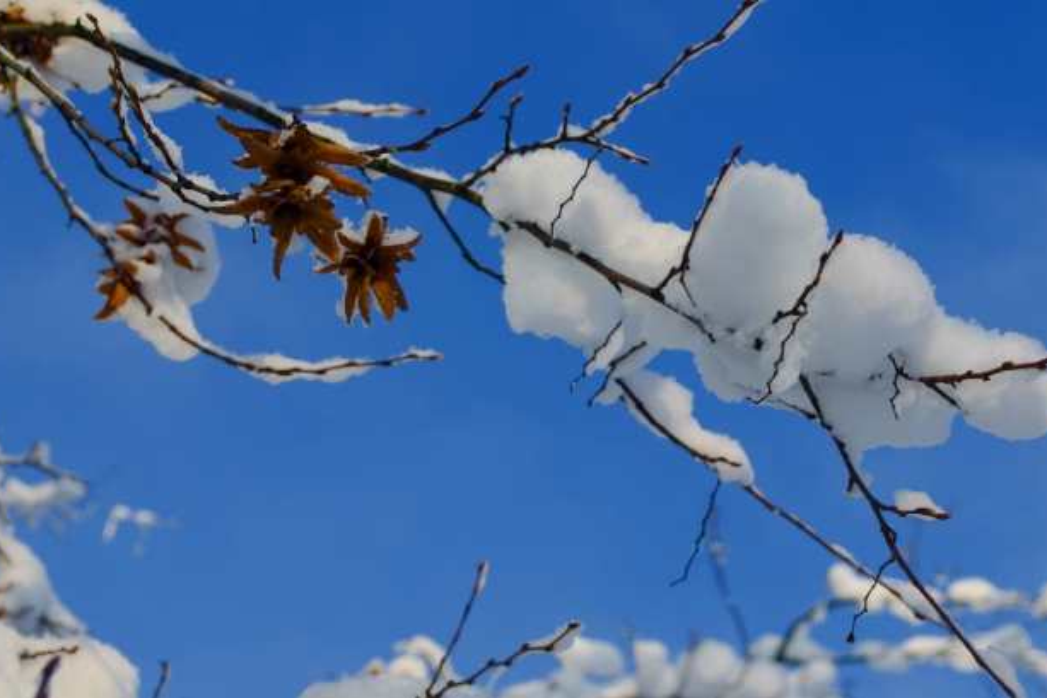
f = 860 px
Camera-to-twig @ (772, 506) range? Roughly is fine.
About 0.44 metres.
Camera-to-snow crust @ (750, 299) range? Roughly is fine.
About 0.36 metres.
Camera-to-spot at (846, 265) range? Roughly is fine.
About 0.36 metres.
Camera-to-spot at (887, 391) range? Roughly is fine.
About 0.37 metres.
